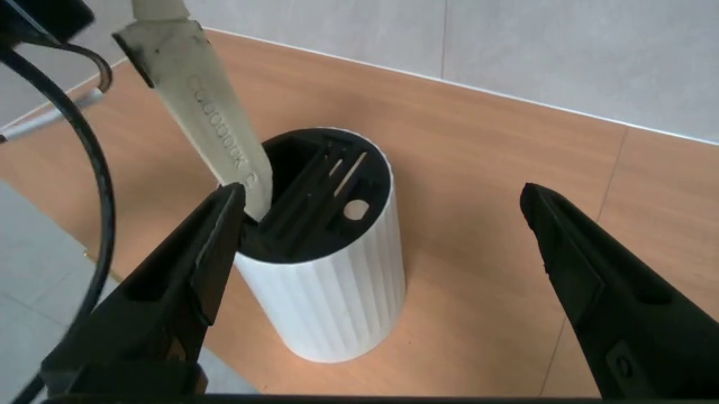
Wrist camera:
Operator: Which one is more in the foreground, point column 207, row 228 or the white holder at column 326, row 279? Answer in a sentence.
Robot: The nearer one is point column 207, row 228.
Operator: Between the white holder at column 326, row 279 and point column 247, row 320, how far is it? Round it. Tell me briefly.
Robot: 22 centimetres or so.
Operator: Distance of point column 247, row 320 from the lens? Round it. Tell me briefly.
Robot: Close to 43 centimetres.
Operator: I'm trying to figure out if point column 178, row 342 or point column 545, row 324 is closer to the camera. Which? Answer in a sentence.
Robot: It's point column 178, row 342.
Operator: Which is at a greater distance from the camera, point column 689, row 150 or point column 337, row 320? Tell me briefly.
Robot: Point column 689, row 150, I'd say.
